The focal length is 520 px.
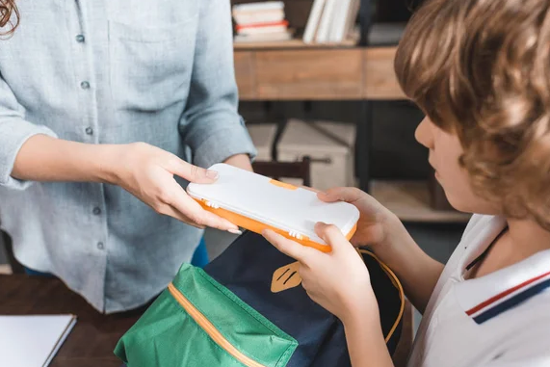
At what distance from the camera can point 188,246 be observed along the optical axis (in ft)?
3.93

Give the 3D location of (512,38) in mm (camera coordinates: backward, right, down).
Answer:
(-482, 218, -133)

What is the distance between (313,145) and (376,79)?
424 millimetres

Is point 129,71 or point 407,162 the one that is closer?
point 129,71

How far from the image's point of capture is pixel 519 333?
1.75ft

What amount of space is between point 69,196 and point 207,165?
0.95 feet

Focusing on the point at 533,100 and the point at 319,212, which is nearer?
the point at 533,100

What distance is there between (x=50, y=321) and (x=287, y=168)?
1.94ft

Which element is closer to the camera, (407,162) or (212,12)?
(212,12)

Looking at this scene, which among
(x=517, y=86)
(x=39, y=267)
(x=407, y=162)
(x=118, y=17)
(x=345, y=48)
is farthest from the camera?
(x=407, y=162)

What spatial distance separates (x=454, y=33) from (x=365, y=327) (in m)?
0.34

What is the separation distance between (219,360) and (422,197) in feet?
6.72

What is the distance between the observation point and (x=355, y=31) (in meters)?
2.21

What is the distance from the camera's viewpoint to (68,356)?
2.87 ft

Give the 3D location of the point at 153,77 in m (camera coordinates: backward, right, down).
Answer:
(-1.01, -0.23, -0.20)

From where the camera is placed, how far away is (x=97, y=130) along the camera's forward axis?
985 millimetres

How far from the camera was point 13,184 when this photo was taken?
92 cm

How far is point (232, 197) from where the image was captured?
2.59 feet

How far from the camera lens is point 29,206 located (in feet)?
3.59

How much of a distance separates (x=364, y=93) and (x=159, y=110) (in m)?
1.25

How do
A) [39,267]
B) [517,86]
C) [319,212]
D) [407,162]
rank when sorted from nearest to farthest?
[517,86]
[319,212]
[39,267]
[407,162]

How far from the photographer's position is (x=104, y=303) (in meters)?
1.03

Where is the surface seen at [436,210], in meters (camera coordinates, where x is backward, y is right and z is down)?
(-2.43, 0.75, 0.13)
